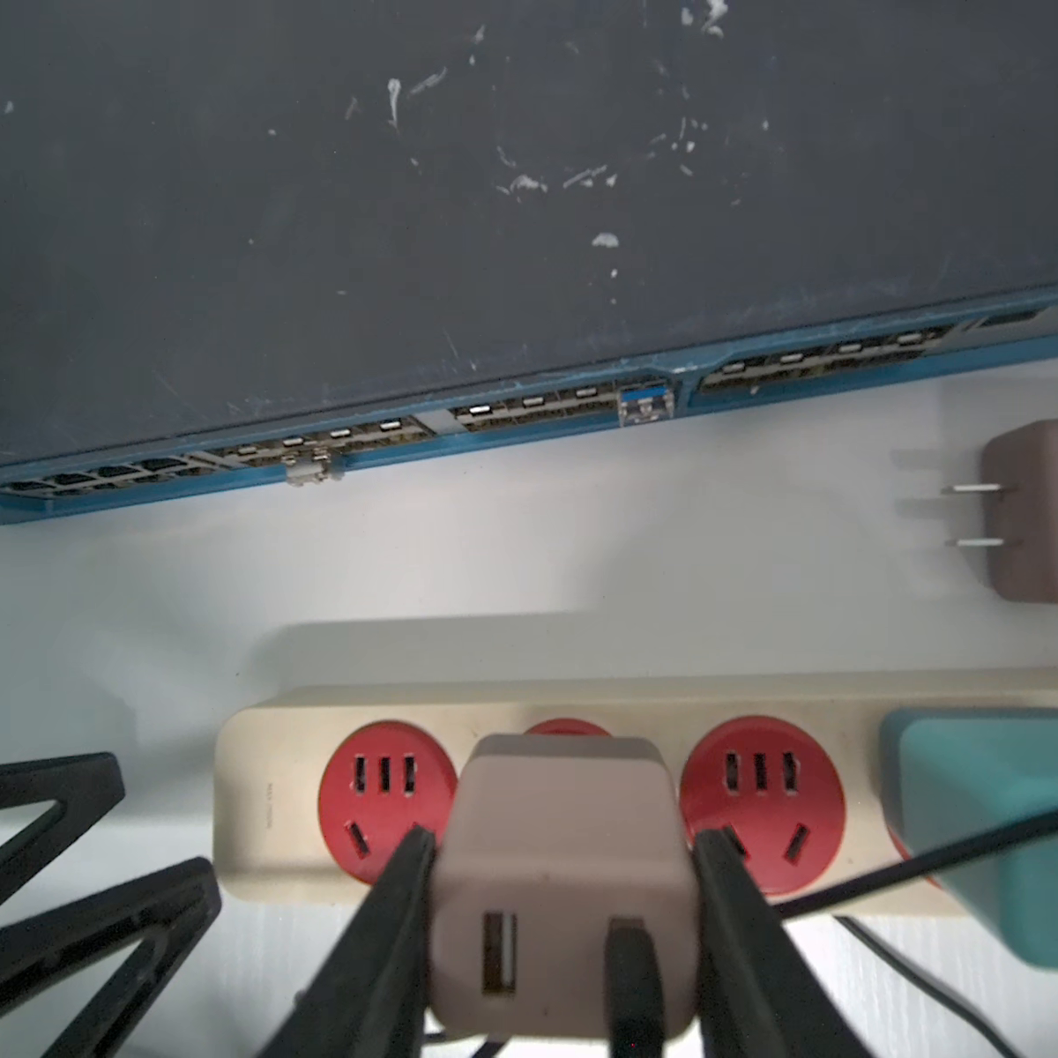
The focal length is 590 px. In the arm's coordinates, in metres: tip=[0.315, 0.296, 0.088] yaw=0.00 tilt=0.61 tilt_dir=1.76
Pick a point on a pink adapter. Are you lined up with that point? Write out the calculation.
Pink adapter: at (554, 915)
Going straight down, the gripper lands at: (564, 859)
Error right in the image ~ 0.000 m
Error up in the image ~ -0.003 m
Image right, in the arm's axes = (cos(yaw), sin(yaw)) = (cos(0.00), sin(0.00)) = (1.000, 0.000)
Image up, in the arm's axes = (-sin(yaw), cos(yaw)) = (0.000, 1.000)
Move = error right * image right + error up * image up = 0.000 * (1.000, 0.000) + (-0.003) * (0.000, 1.000) = (0.000, -0.003) m
New position = tip + move = (0.315, 0.296) + (0.000, -0.003) = (0.315, 0.293) m
Distance to move = sqrt(0.000**2 + (-0.003)**2) = 0.003 m
Lined up (within 0.02 m)? 0.003 < 0.02, so yes
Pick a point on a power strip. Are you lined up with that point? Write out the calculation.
Power strip: at (644, 706)
Going straight down, the gripper lands at: (564, 859)
Error right in the image ~ 0.013 m
Error up in the image ~ 0.015 m
Image right, in the arm's axes = (cos(yaw), sin(yaw)) = (cos(0.00), sin(0.00)) = (1.000, 0.000)
Image up, in the arm's axes = (-sin(yaw), cos(yaw)) = (0.000, 1.000)
Move = error right * image right + error up * image up = 0.013 * (1.000, 0.000) + 0.015 * (0.000, 1.000) = (0.013, 0.015) m
New position = tip + move = (0.315, 0.296) + (0.013, 0.015) = (0.328, 0.311) m
Distance to move = sqrt(0.013**2 + 0.015**2) = 0.01985 m
Lined up (within 0.02 m)? 0.01985 < 0.02, so yes
